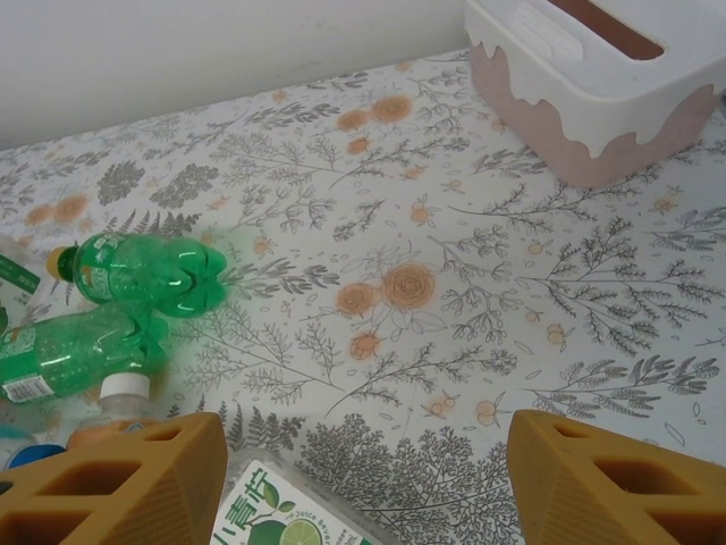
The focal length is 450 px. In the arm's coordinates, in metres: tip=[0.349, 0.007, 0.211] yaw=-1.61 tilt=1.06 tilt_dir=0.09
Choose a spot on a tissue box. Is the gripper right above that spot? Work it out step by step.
Tissue box: at (608, 85)
Where the gripper would land: (448, 515)
Gap right in the image ≈ 0.132 m
Gap up in the image ≈ 0.226 m
Image right, in the arm's axes = (cos(yaw), sin(yaw)) = (cos(-1.61), sin(-1.61)) = (-0.039, -0.999)
Image up, in the arm's axes = (-sin(yaw), cos(yaw)) = (0.999, -0.039)
Move = gap right × image right + gap up × image up = 0.132 × (-0.039, -0.999) + 0.226 × (0.999, -0.039) = (0.221, -0.141) m
New position = tip + move = (0.349, 0.007) + (0.221, -0.141) = (0.570, -0.134) m
Distance to move = √(0.221² + (-0.141)²) = 0.262 m
Lined up (within 0.02 m)? 0.262 ≥ 0.02, so no
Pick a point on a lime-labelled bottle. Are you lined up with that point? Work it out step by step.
Lime-labelled bottle: at (172, 275)
Where the gripper would land: (448, 515)
Gap right in the image ≈ -0.177 m
Gap up in the image ≈ 0.155 m
Image right, in the arm's axes = (cos(yaw), sin(yaw)) = (cos(-1.61), sin(-1.61)) = (-0.039, -0.999)
Image up, in the arm's axes = (-sin(yaw), cos(yaw)) = (0.999, -0.039)
Move = gap right × image right + gap up × image up = -0.177 × (-0.039, -0.999) + 0.155 × (0.999, -0.039) = (0.162, 0.171) m
New position = tip + move = (0.349, 0.007) + (0.162, 0.171) = (0.511, 0.178) m
Distance to move = √(0.162² + 0.171²) = 0.236 m
Lined up (within 0.02 m)? 0.236 ≥ 0.02, so no
